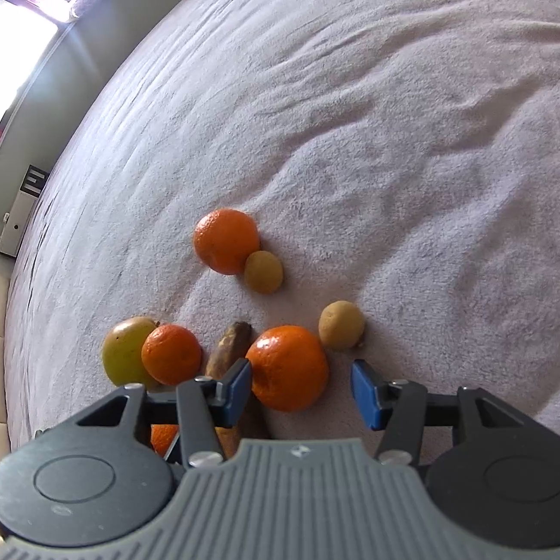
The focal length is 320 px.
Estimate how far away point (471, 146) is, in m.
0.16
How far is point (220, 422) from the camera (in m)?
0.09
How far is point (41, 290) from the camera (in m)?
0.62
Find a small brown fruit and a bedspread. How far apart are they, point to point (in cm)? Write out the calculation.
Small brown fruit: at (263, 271), depth ≈ 19.8 cm
Bedspread: at (436, 172), depth ≈ 16.6 cm
Offset across the image ≈ 11.5 cm
Depth offset = 19.8 − 16.6 = 3.2 cm
Straight-line distance = √(offset across the image² + depth offset²) = √(11.5² + 3.2²) = 11.9 cm
